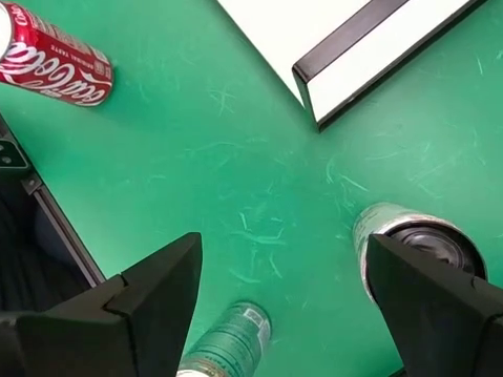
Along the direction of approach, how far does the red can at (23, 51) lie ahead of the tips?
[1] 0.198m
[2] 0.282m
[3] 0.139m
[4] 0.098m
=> [1]
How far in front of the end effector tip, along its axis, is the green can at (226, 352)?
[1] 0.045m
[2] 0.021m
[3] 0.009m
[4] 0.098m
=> [4]
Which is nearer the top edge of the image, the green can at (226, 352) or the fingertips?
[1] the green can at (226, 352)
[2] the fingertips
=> [2]
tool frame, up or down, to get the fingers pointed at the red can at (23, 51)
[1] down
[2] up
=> [2]
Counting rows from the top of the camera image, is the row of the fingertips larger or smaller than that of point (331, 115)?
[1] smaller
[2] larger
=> [2]
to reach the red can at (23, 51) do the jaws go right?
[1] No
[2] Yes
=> [1]
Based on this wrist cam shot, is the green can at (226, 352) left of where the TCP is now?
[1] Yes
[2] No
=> [1]
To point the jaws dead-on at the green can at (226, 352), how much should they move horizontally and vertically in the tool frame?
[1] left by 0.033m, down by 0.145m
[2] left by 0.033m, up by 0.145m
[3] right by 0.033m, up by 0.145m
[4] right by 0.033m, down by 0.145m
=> [1]
